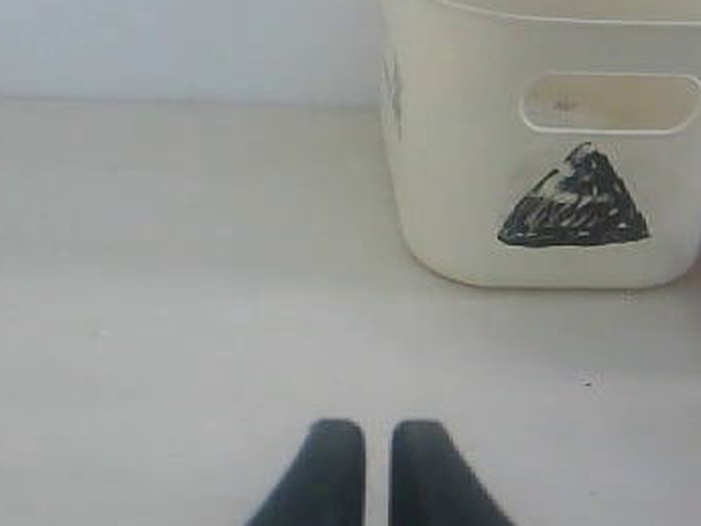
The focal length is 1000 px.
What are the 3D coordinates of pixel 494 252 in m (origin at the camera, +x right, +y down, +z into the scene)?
(0.070, -0.005, 0.485)

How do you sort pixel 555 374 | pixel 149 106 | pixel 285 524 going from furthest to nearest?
pixel 149 106
pixel 555 374
pixel 285 524

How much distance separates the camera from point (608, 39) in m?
0.413

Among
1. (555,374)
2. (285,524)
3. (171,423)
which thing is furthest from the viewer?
(555,374)

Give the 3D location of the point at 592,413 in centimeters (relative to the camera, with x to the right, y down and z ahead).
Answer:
(10.2, 6.4, 42.1)

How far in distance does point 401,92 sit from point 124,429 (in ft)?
0.672

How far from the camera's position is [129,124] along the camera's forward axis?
25.52 inches

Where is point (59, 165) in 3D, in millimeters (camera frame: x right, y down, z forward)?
(-170, -57, 595)

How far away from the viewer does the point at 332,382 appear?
431 millimetres

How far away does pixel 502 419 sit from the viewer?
1.361ft

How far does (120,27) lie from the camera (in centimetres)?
64.7

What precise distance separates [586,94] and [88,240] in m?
0.293

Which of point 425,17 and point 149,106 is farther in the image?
point 149,106

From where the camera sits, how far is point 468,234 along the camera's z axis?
0.482 m

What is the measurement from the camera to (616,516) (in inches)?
14.56

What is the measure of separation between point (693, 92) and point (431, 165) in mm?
131

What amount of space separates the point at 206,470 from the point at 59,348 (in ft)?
0.341

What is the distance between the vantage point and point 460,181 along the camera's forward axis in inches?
18.35

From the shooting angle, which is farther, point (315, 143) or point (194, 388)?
point (315, 143)

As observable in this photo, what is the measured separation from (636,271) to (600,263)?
0.021m

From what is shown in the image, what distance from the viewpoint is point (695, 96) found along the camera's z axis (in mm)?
447

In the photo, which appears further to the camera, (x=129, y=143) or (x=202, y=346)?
(x=129, y=143)

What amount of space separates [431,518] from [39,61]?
623mm
